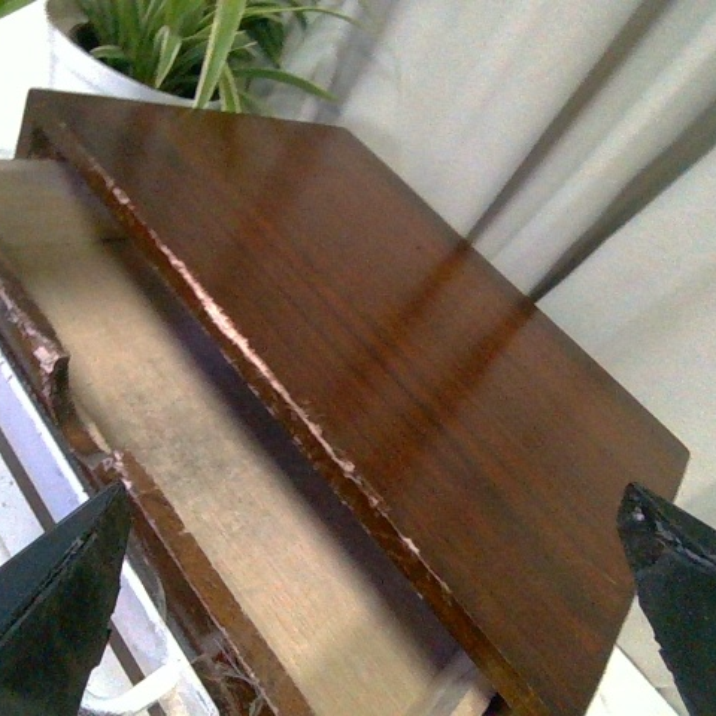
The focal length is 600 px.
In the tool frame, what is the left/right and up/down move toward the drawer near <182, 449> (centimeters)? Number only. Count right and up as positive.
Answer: [-7.4, -11.2]
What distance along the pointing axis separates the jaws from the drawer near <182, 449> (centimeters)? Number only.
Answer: 15.6
